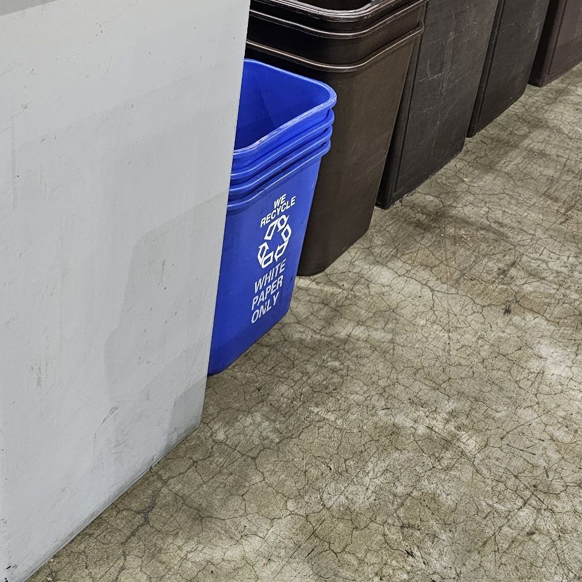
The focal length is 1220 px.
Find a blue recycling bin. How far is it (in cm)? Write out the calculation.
Location: (269, 203)
Opposite edges: (225, 368), (294, 74)
Apparent size = √((294 − 225)² + (368 − 74)²) = 302 px
Actual size ≈ 49.5 cm
Distance = focal length × actual size / apparent size = 1220 × 49.5 / 302 = 200.0 cm
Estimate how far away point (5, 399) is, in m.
1.511
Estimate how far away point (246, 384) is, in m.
2.030
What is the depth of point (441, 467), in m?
1.906
